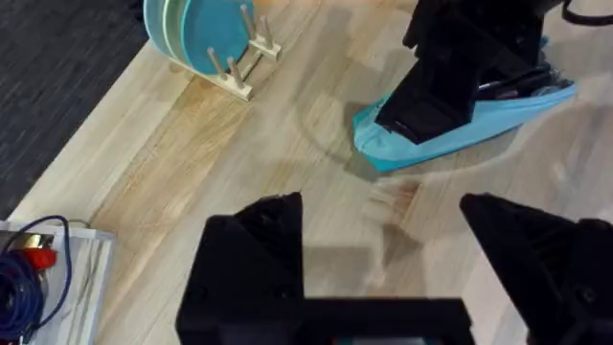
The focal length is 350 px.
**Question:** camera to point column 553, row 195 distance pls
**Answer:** 0.403 m

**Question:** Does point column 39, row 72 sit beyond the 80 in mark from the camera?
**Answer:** nope

